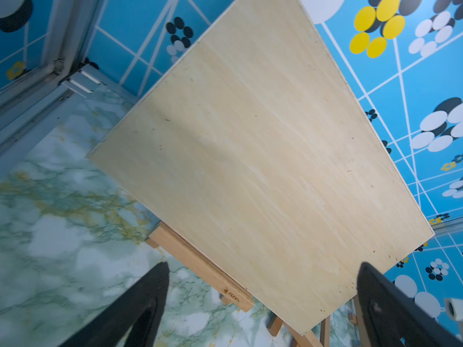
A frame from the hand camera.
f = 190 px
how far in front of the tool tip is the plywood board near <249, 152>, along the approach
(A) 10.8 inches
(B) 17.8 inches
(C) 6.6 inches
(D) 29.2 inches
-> C
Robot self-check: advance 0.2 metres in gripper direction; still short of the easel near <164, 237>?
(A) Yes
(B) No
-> B
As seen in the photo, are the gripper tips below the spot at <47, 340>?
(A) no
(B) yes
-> A
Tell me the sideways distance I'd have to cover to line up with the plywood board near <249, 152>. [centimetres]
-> Left 1.3 centimetres
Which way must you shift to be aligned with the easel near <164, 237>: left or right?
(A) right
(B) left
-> B
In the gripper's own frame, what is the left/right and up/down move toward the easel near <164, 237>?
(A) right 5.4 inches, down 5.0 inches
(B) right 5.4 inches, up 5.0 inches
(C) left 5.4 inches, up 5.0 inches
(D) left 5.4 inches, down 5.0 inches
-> D
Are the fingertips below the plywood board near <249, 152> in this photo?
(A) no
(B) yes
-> B
